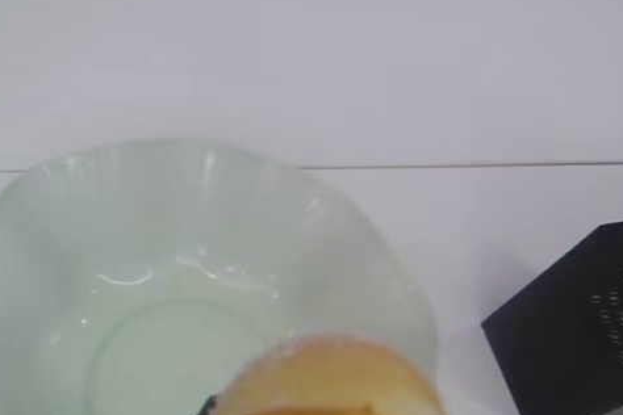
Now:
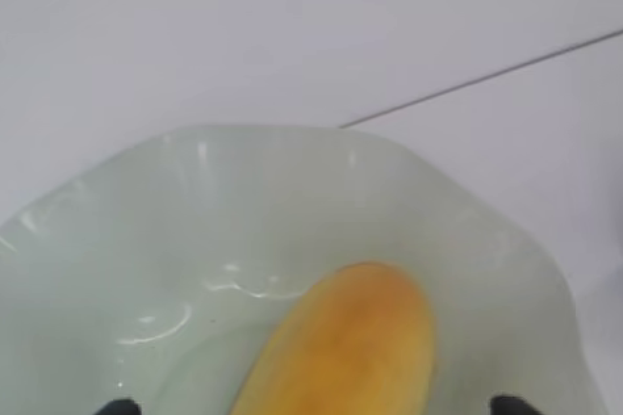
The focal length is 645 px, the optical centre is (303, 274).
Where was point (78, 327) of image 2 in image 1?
[71, 258]
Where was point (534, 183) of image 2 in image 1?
[430, 251]
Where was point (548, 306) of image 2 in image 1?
[419, 326]
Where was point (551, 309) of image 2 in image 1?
[421, 328]
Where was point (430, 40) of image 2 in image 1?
[381, 129]
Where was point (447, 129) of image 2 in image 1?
[378, 196]
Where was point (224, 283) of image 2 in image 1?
[188, 258]
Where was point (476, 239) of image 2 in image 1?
[383, 270]
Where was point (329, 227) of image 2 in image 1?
[280, 237]
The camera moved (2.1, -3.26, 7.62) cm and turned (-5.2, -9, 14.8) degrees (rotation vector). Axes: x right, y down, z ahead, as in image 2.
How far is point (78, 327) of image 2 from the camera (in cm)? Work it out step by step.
Same point in image 1: (71, 258)
Lens distortion: small
Without the rotation = (71, 258) rotated by (5.2, 9, -14.8) degrees = (175, 246)
Disparity in x = 175 - 78 = 97 px
Pixels from centre = 175 - 303 = -128 px
Depth = (focal length · move right - pixels from centre · move ahead) / disparity = (645 · 2.1 - (-128) · 7.62) / 97 = (1354.5 - (-975.36)) / 97 = 2329.86 / 97 = 24.0 cm
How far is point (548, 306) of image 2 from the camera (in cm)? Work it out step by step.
Same point in image 1: (419, 326)
Lens distortion: small
Without the rotation = (419, 326) rotated by (5.2, 9, -14.8) degrees = (529, 223)
Disparity in y = 223 - 306 = -83 px
Pixels from centre = 223 - 274 = -51 px
Depth = (focal length · move down - pixels from centre · move ahead) / disparity = (645 · (-3.26) - (-51) · 7.62) / (-83) = (-2102.7 - (-388.62)) / (-83) = -1714.08 / (-83) = 20.7 cm
